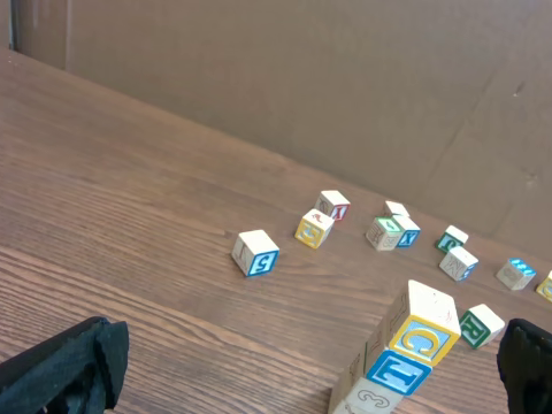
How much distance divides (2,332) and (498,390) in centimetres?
27.8

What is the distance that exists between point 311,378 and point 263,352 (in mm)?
41

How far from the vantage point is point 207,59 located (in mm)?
608

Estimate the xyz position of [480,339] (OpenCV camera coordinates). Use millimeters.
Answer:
(205, 134, 361)

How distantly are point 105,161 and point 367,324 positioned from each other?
34.0 cm

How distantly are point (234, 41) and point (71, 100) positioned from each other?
9.89 inches

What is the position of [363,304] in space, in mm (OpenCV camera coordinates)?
(90, 99, 374)

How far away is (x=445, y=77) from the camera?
0.529 m

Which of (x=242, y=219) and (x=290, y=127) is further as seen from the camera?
(x=290, y=127)

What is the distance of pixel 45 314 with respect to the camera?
263 millimetres

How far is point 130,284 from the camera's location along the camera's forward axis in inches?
12.04

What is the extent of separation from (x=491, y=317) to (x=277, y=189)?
301mm

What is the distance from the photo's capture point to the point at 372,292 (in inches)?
15.54

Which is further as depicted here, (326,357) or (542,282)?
(542,282)

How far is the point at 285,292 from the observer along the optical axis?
35.3 cm

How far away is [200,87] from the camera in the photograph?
63.2 centimetres

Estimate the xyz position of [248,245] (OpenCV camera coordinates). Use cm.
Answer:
(-2.4, 3.5, 34.6)

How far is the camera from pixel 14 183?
0.363 m

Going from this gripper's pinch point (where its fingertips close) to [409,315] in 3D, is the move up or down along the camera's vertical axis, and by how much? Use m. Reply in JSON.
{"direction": "down", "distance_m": 0.024}

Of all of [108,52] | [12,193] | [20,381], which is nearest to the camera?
[20,381]

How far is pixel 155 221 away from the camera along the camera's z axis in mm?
381

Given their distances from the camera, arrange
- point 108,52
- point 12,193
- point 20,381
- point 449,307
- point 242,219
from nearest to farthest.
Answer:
point 20,381
point 449,307
point 12,193
point 242,219
point 108,52

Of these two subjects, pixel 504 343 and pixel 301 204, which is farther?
pixel 301 204

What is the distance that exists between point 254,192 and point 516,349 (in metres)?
0.430

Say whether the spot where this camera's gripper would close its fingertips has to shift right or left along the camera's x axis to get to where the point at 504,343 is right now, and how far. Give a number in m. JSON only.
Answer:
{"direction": "right", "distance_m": 0.044}

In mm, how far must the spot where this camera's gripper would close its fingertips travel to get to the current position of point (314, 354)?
227

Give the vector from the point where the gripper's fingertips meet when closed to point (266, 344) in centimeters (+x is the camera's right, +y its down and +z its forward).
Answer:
(-1.2, 7.5, 20.2)
